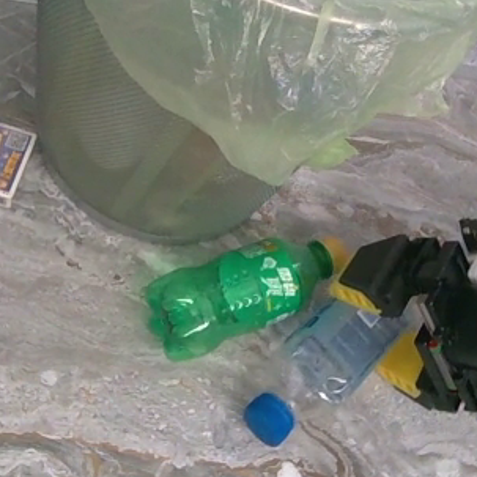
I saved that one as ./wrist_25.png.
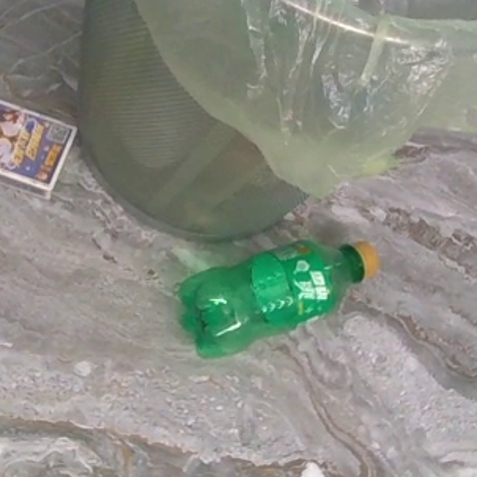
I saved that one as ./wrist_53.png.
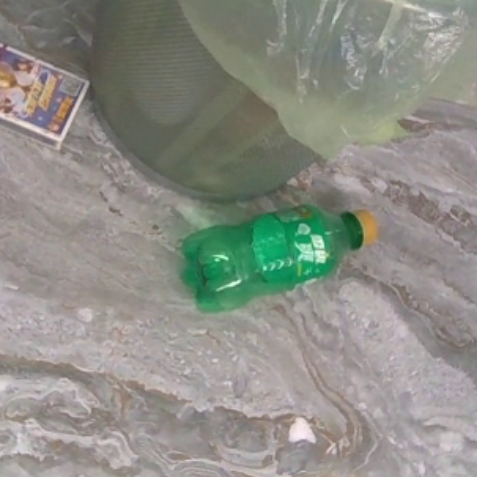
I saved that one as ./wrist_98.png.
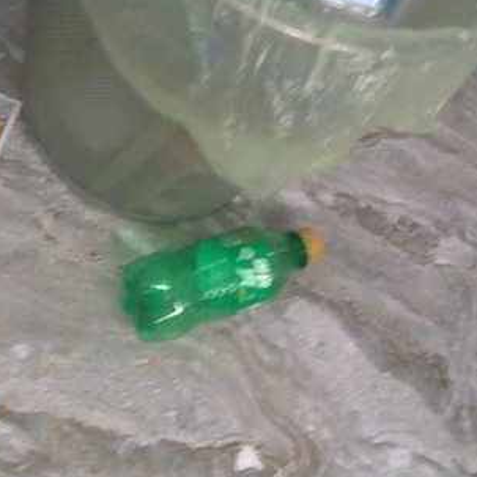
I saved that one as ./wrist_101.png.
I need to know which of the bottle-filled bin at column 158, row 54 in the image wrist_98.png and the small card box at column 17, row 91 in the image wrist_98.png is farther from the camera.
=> small card box
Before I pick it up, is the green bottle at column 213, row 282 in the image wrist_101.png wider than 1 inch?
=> Yep
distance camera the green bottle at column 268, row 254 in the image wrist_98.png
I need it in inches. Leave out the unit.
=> 17.4
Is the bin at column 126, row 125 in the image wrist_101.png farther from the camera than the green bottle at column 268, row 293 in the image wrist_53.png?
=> Nope
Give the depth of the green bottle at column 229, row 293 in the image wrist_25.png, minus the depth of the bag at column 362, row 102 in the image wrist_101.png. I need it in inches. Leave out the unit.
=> 6.8
